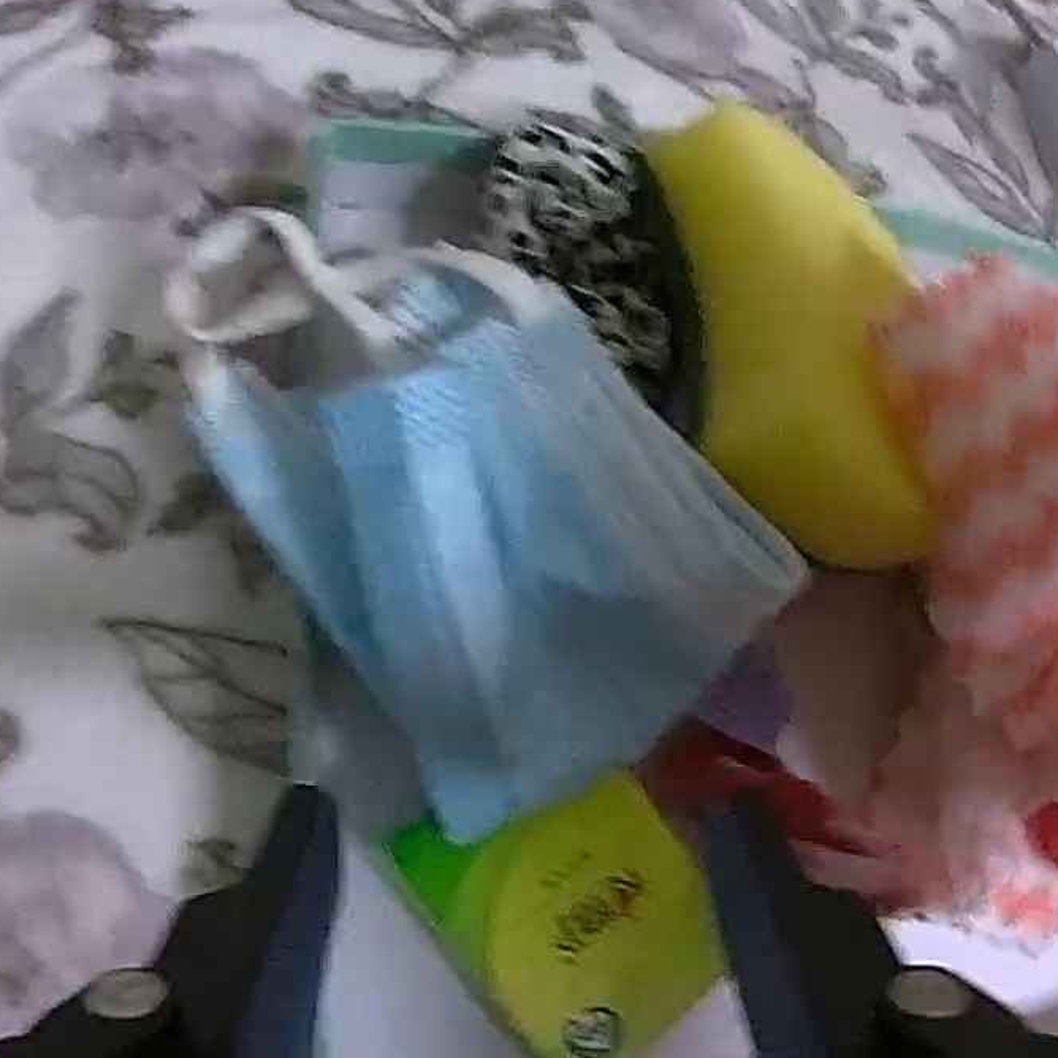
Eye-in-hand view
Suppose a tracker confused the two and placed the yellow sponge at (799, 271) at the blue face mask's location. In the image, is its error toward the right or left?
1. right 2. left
2. left
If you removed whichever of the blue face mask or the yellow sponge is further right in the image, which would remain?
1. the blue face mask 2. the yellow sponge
1. the blue face mask
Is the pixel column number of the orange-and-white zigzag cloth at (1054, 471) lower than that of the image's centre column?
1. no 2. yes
1. no
